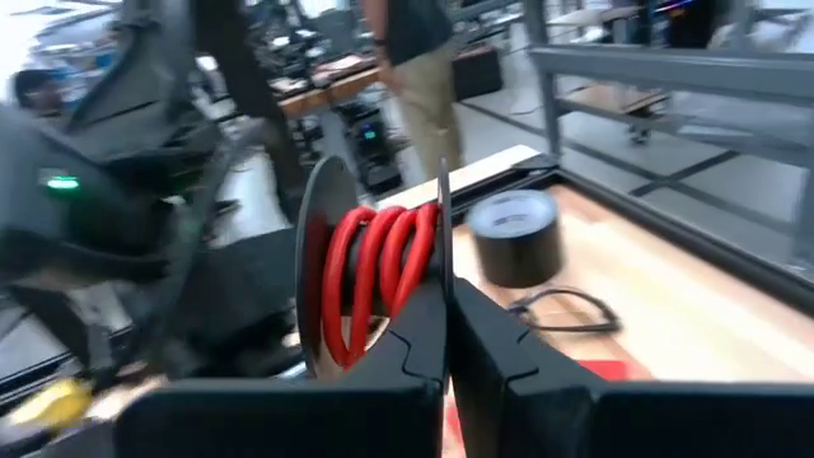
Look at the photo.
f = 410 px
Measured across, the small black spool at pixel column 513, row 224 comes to 9.1 centimeters.
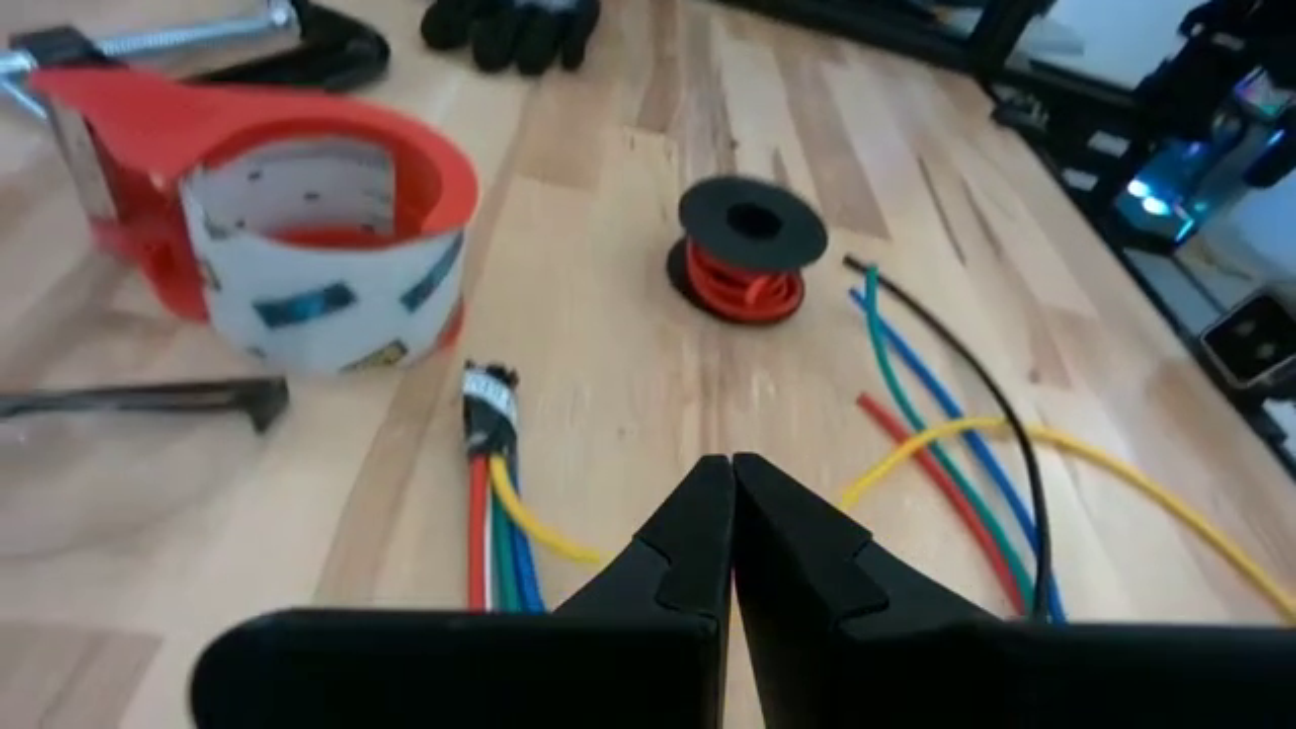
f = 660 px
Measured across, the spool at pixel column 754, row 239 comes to 5.1 centimeters.
